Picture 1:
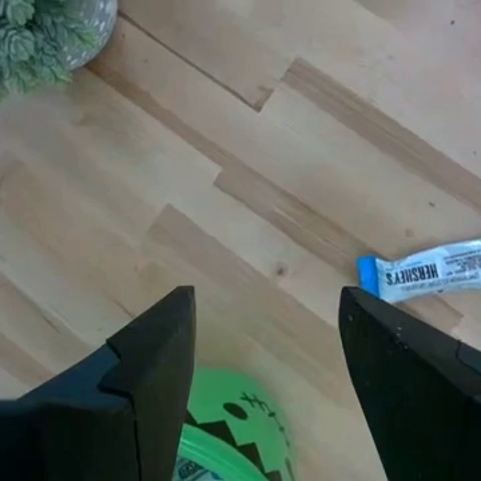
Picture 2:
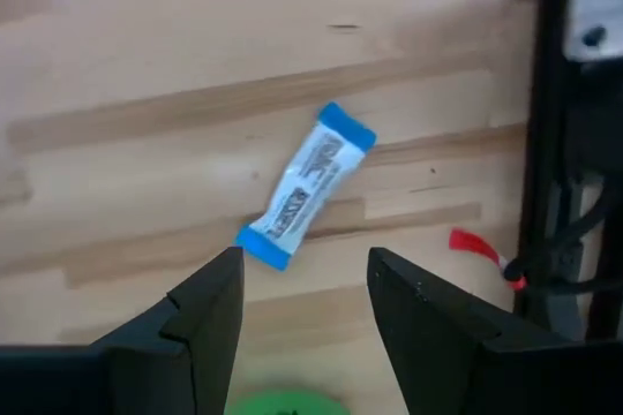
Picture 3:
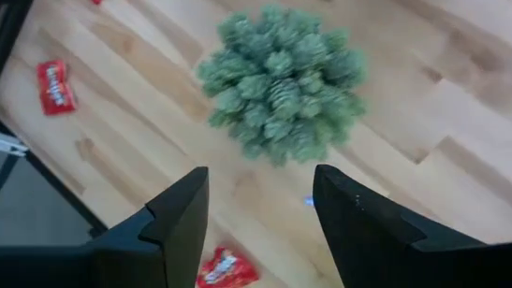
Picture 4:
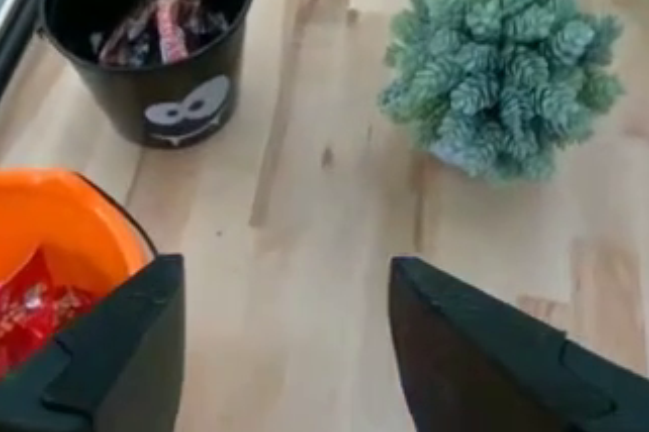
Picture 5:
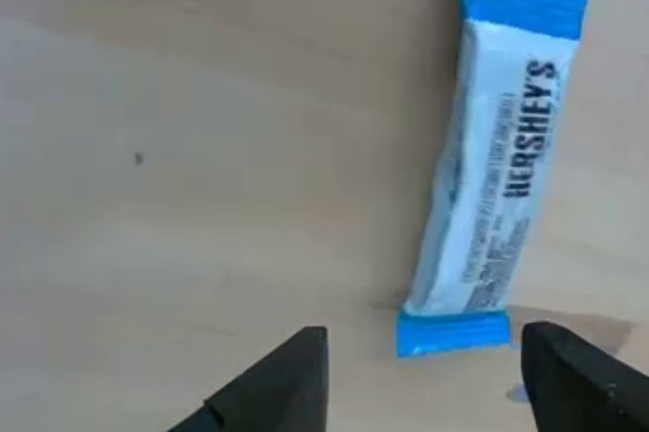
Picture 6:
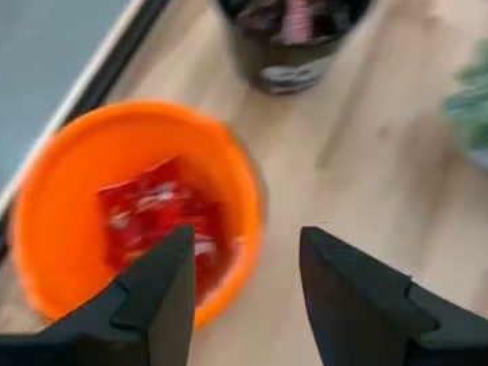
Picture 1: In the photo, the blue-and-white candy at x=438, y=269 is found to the right of the gripper.
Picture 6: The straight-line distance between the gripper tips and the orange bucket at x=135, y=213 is 10.6 inches.
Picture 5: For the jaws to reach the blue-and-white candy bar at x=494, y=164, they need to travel 0.5 inches right, 1.1 inches up and 1.6 inches forward.
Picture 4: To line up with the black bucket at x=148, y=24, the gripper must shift left.
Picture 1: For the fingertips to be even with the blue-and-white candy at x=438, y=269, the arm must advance 5.8 inches.
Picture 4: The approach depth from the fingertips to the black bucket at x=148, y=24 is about 15.7 inches.
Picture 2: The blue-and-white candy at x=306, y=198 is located 3.9 inches from the end effector's fingertips.
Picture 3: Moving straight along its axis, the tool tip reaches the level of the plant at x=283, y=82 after 5.6 inches.
